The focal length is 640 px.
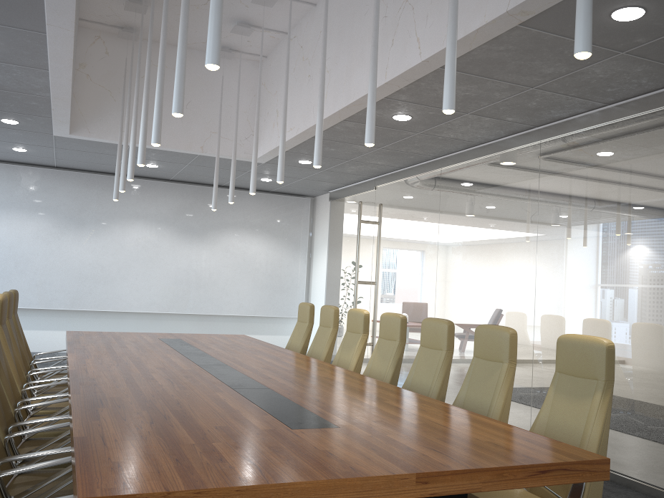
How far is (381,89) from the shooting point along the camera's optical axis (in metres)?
5.95

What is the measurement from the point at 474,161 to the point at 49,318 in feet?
26.2

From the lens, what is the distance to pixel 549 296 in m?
6.68

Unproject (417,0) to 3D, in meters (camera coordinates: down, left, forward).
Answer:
(-2.08, -0.71, 5.31)

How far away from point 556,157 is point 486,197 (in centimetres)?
122

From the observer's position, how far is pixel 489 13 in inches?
171

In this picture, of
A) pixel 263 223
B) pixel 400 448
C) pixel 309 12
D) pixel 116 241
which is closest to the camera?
pixel 400 448

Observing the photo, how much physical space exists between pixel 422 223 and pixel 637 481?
4.58m

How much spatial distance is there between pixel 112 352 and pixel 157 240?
6206 millimetres

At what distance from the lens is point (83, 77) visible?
28.7 feet

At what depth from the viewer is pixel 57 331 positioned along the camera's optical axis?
11.4m

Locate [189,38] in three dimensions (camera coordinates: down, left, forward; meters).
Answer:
(-2.95, 2.00, 8.92)

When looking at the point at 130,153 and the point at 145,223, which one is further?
the point at 145,223

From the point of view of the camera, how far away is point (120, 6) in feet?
26.3

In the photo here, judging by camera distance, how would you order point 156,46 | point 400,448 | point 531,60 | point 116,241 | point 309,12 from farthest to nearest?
point 116,241, point 156,46, point 309,12, point 531,60, point 400,448

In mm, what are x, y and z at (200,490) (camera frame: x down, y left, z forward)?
(836, 457, 2205)

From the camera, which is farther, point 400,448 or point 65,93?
point 65,93

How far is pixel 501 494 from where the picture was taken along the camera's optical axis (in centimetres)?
376

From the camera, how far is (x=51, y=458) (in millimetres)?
4010

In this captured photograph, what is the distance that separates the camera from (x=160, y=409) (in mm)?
3515

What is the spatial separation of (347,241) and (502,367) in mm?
7161

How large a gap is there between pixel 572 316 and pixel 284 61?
4.98m

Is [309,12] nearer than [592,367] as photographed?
No
